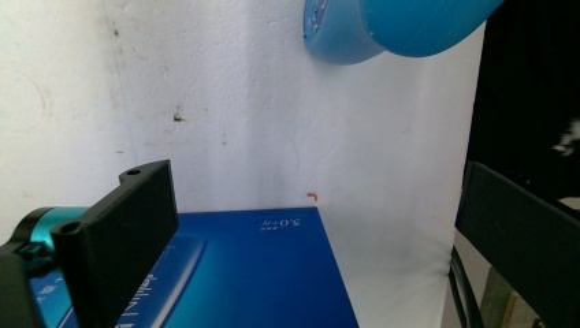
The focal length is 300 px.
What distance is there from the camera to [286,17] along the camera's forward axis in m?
0.23

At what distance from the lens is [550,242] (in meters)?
0.07

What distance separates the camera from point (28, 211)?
0.845 ft

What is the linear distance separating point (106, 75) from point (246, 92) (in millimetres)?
110

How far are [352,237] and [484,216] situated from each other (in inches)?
8.28

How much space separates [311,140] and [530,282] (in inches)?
7.74

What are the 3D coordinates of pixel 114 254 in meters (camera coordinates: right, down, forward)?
(-0.040, 0.021, 0.067)

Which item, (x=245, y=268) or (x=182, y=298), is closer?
(x=182, y=298)

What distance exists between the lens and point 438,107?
0.854ft

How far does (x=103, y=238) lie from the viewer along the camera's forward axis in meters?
0.06

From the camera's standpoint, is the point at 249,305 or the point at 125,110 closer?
the point at 249,305

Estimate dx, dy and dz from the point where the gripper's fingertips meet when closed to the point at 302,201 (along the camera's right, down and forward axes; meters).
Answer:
(0.003, 0.029, 0.162)

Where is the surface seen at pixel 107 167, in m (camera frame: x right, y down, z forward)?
(-0.155, 0.004, 0.252)

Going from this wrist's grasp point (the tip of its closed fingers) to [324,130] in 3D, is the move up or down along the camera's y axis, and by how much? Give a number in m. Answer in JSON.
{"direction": "up", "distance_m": 0.035}

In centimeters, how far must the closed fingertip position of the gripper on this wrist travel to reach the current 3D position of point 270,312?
8.7

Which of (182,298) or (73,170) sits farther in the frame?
(73,170)

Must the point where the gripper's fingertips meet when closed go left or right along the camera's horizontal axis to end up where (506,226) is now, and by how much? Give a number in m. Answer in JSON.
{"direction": "right", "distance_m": 0.049}

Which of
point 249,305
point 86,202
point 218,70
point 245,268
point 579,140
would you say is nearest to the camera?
point 249,305

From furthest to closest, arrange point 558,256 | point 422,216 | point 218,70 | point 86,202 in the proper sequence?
point 422,216, point 86,202, point 218,70, point 558,256

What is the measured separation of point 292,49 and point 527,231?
0.20 m

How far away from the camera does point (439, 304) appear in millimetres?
324

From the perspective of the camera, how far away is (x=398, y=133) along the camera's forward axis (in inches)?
10.39

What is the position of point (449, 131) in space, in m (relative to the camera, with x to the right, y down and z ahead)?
(0.146, -0.028, 0.268)

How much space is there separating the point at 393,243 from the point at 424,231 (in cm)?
3.4

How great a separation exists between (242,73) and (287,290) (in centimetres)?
16.5

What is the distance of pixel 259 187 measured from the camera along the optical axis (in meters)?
0.27

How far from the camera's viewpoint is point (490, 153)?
0.35 meters
